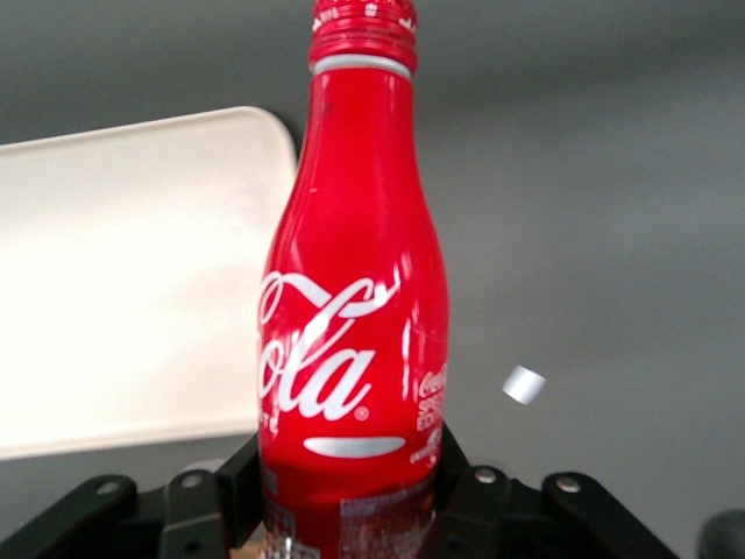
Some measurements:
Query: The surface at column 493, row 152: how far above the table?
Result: It's 0.0 cm up.
